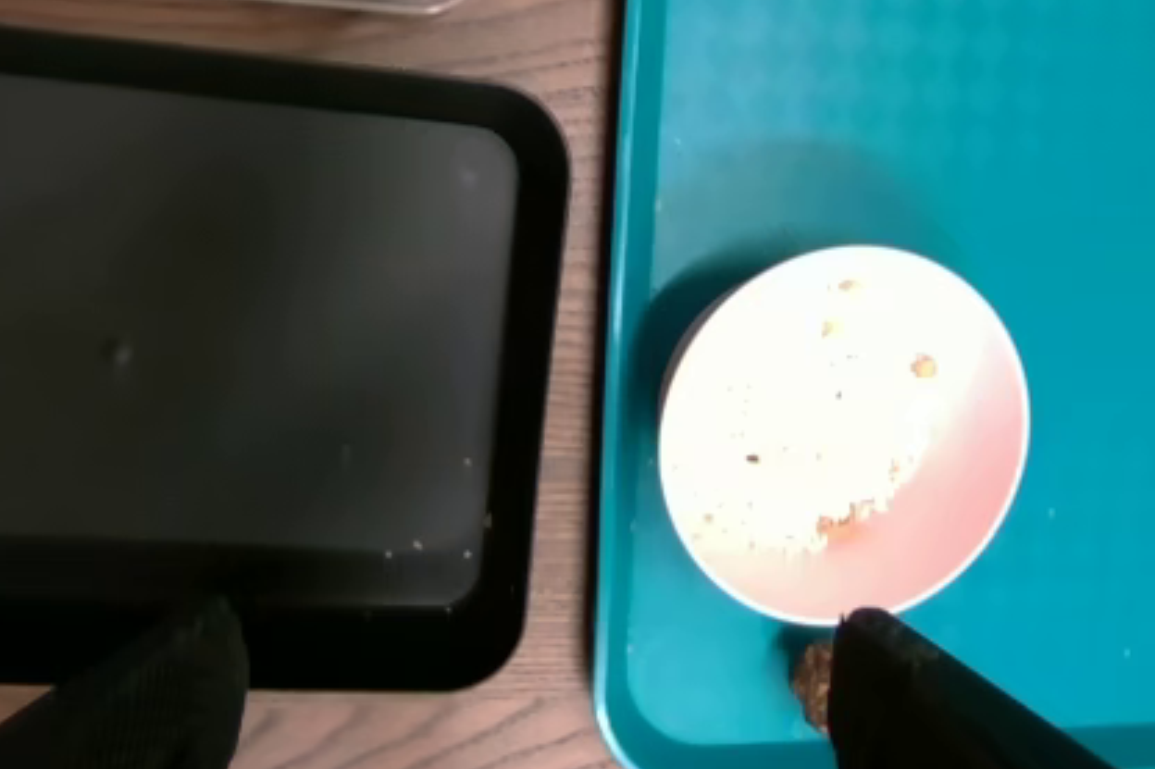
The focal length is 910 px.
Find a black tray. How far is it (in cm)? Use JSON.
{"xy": [95, 323], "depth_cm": 28.5}
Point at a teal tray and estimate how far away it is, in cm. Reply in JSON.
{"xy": [1095, 73], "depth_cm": 32.2}
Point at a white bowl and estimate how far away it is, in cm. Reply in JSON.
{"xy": [845, 428], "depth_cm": 31.0}
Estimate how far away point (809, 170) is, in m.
0.313
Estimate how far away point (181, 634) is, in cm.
8.1
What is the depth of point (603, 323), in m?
0.312
